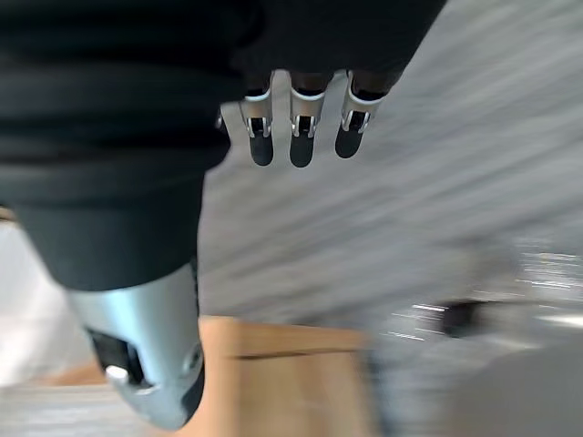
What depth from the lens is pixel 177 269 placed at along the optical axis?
8.4 cm

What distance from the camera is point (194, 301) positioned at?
98mm

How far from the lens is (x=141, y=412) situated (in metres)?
0.10

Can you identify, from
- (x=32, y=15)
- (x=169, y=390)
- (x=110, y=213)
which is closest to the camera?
(x=32, y=15)

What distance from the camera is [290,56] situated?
2.71 inches

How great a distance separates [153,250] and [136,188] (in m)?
0.02

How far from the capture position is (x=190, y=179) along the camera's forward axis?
71 mm

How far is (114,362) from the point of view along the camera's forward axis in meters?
0.09

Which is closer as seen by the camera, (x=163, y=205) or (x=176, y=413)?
(x=163, y=205)

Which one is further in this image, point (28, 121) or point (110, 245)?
point (110, 245)

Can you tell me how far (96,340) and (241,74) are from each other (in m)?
0.09

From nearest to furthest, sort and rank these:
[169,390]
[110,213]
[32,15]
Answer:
1. [32,15]
2. [110,213]
3. [169,390]

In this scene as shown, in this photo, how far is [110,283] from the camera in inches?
2.99

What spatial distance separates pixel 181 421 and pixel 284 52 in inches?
5.44

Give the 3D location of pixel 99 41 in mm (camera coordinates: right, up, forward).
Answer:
(-30, 31, 45)

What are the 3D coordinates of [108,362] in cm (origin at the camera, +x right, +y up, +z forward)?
(-5.7, -4.4, 9.0)

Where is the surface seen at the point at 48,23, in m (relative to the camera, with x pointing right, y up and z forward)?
(-0.036, 0.032, 0.041)

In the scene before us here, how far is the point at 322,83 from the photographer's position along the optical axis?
5.40 inches

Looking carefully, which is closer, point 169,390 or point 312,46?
point 312,46

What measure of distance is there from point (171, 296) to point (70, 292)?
0.086 feet

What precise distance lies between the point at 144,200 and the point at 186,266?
1.11 inches

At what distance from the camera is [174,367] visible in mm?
98
